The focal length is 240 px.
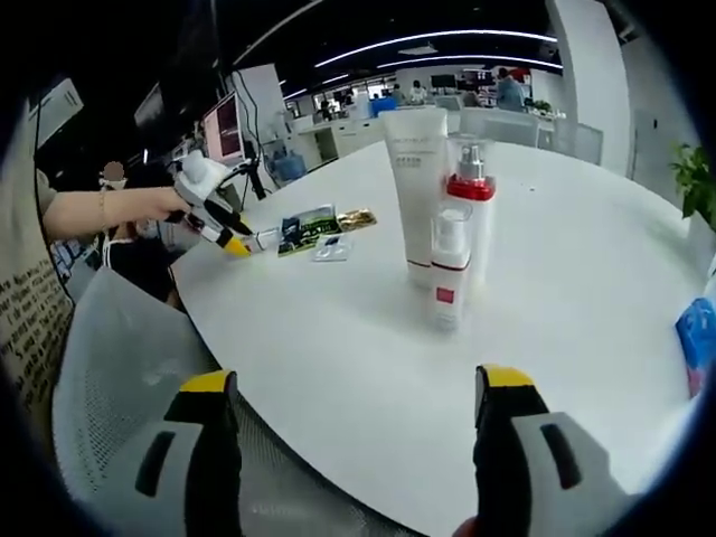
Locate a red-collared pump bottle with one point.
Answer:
(477, 218)

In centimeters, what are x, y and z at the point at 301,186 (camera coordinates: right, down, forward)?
(-16.7, -25.0, 67.9)

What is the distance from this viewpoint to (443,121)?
5.88 inches

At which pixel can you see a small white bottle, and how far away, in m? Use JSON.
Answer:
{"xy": [451, 274], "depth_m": 0.163}

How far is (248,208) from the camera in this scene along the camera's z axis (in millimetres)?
645

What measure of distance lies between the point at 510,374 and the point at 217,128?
3.097 ft

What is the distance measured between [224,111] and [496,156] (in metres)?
0.90

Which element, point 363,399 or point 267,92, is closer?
point 363,399

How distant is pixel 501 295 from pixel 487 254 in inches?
2.70

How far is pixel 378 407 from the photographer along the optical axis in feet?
0.55

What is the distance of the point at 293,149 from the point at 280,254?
3637mm

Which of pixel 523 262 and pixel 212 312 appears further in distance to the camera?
pixel 212 312

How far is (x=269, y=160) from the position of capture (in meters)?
3.55

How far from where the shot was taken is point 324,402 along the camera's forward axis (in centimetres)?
18.0

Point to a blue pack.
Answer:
[699, 336]

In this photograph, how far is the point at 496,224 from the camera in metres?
0.33

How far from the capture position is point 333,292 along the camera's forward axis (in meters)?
0.29

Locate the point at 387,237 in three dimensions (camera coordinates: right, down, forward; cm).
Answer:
(4.8, -4.6, 35.7)

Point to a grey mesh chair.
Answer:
[112, 369]

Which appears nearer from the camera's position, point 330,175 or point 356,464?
point 356,464

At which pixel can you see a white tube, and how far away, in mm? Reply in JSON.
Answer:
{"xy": [414, 185], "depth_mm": 192}

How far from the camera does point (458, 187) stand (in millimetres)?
163
